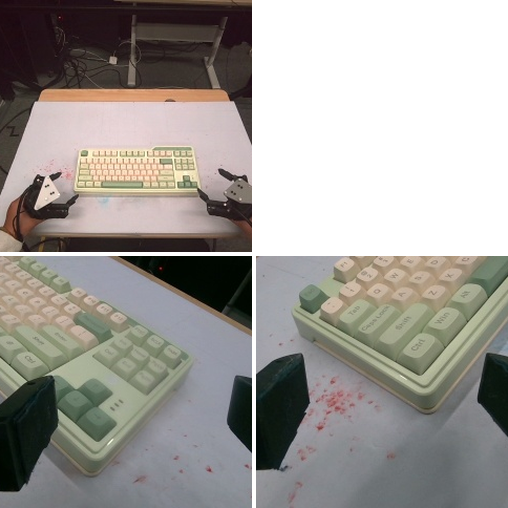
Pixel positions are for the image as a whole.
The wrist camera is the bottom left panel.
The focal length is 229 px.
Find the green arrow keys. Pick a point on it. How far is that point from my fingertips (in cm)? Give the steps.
Where the fingertips would meet: pixel (142, 399), depth: about 11.2 cm
Green arrow keys: pixel (83, 402), depth: about 15.0 cm
Ahead = object depth - fingertip depth = 15.0 - 11.2 = 3.8 cm
Right of the fingertips: about -3.6 cm
Down from the fingertips: about 0.5 cm
Total distance = sqrt(ahead^2 + right^2 + down^2) = sqrt(3.8^2 + (-3.6)^2 + 0.5^2) = 5.3 cm
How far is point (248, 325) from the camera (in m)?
1.523
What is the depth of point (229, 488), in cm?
17.1
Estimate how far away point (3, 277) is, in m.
0.236
